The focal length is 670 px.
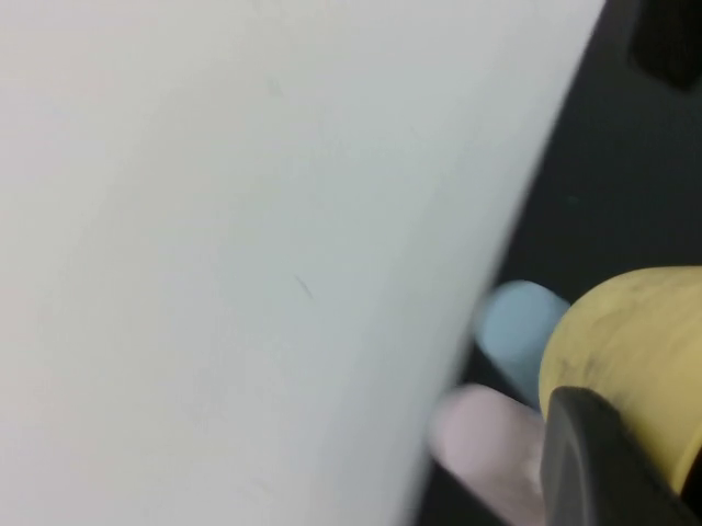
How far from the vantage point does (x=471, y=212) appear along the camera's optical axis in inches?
26.41

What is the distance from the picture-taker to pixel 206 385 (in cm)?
52.8

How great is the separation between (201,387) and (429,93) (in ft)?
1.08

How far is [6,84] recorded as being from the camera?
41.2 centimetres

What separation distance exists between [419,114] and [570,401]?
529 mm

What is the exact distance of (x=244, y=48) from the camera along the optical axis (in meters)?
0.50

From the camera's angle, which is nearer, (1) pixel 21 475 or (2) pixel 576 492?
(2) pixel 576 492

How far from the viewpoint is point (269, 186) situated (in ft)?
1.77

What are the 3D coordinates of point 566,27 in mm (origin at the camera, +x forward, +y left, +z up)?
(699, -221, 251)

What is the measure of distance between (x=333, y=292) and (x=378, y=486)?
0.680 ft

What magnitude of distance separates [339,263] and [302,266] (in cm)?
4.1

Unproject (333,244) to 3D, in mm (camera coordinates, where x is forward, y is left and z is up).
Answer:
(592, 18, 22)

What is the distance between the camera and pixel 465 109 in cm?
64.2

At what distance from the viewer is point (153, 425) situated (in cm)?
50.3

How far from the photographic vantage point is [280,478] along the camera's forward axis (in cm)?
58.5

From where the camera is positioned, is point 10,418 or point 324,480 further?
point 324,480

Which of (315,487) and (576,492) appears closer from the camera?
(576,492)

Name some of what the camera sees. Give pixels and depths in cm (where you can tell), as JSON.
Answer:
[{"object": "pale pink cup", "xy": [488, 444], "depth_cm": 44.0}, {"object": "yellow wall", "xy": [642, 351]}]
